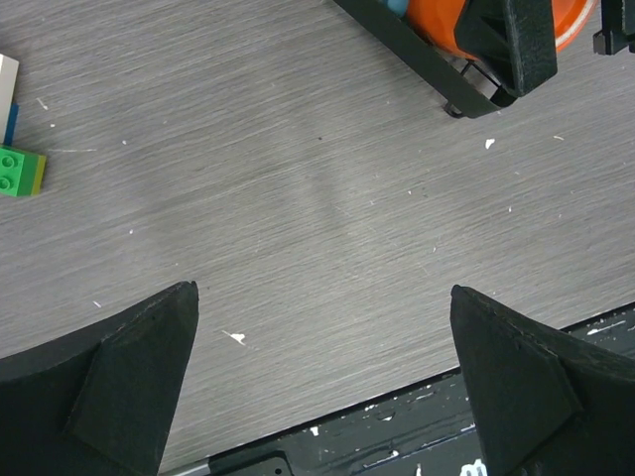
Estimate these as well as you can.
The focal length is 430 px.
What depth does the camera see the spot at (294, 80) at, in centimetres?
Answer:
~35.4cm
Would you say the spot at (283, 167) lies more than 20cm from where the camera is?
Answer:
yep
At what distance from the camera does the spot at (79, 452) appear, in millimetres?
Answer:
~80mm
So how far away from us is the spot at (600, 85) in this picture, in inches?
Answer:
~14.7in
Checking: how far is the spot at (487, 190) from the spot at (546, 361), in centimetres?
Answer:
~32.4cm
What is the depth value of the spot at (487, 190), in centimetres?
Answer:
~38.0cm
